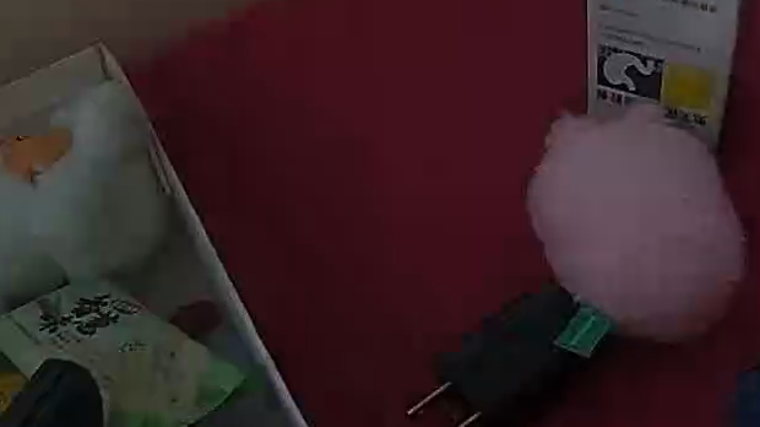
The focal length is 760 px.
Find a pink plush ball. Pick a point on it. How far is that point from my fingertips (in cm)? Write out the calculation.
Where the fingertips would meet: pixel (413, 339), depth ≈ 13.1 cm
Pink plush ball: pixel (638, 222), depth ≈ 20.2 cm
Forward = object depth − fingertip depth = 20.2 − 13.1 = 7.1 cm
Right of the fingertips ≈ 6.2 cm
Down from the fingertips ≈ -1.3 cm
Total distance = √(forward² + right² + down²) = √(7.1² + 6.2² + (-1.3)²) = 9.5 cm
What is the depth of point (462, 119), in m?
0.298
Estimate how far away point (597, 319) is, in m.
0.202
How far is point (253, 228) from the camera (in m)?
0.270
